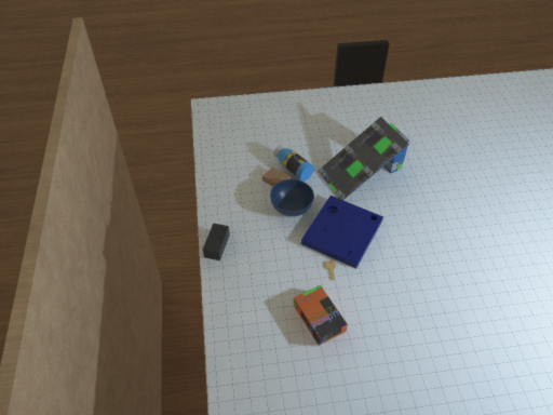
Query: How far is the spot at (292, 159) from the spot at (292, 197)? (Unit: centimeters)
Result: 9 cm.
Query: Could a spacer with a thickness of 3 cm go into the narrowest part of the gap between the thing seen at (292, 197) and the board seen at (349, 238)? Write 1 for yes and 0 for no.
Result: 0
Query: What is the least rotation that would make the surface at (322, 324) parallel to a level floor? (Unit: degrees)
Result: 0°.
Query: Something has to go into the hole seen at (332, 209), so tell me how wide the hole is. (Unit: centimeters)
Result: 2 cm.
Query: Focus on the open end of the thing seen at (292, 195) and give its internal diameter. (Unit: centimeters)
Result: 9 cm.
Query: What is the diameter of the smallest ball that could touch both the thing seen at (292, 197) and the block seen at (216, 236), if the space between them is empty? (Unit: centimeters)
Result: 10 cm.
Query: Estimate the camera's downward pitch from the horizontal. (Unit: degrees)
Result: 50°.
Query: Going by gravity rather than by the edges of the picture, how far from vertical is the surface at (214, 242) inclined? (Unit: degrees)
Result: 89°.
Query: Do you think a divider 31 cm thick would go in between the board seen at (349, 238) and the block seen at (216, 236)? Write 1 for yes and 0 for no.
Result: 0
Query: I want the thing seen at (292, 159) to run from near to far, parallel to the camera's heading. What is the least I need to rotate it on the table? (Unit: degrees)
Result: 42°.
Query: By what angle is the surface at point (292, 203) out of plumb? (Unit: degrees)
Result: 90°.
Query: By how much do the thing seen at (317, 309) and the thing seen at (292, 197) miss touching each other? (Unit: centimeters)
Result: 17 cm.
